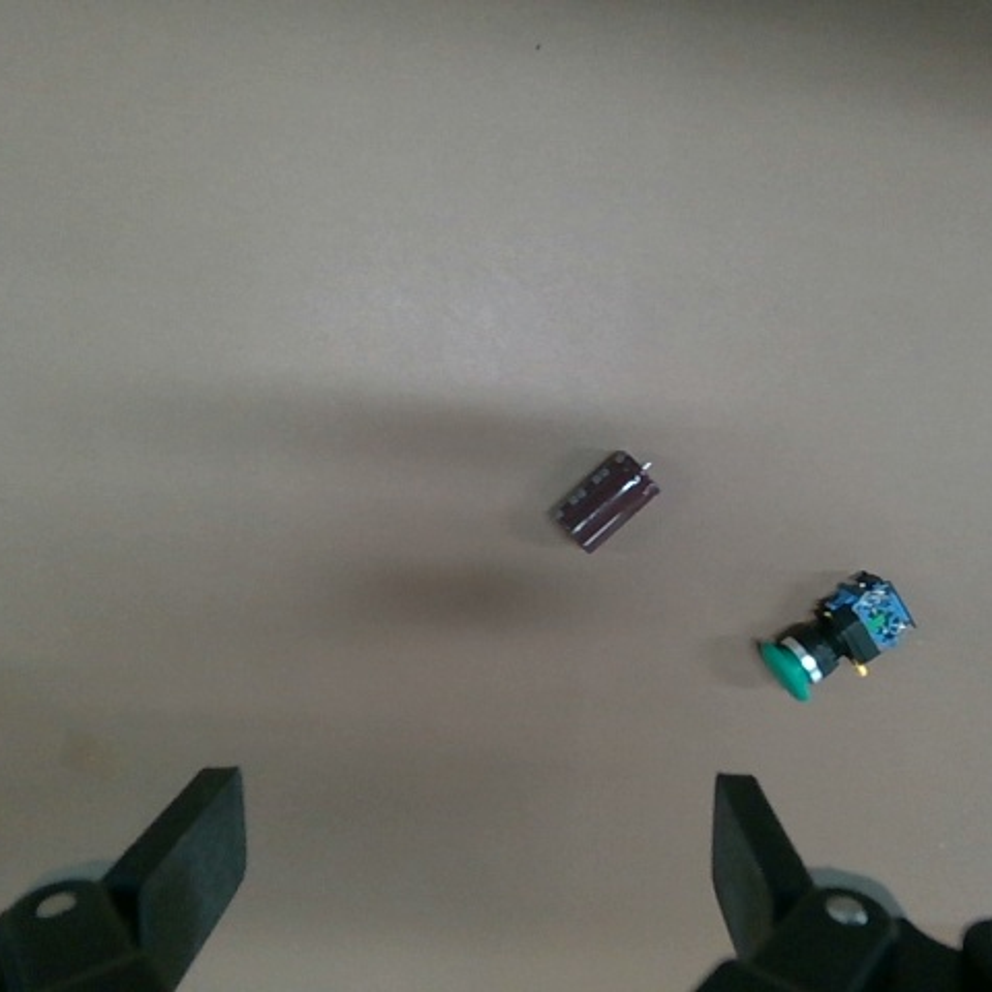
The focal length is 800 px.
**Question:** If a vertical crop line were drawn between the green-capped switch and the dark cylinder at 606,501, which side, right or left, should you keep to retain the dark cylinder at 606,501?
**Answer:** left

**Question:** Sliding the green-capped switch straight sideways out of the frame, which way is the shorter trip, left or right?
**Answer:** right

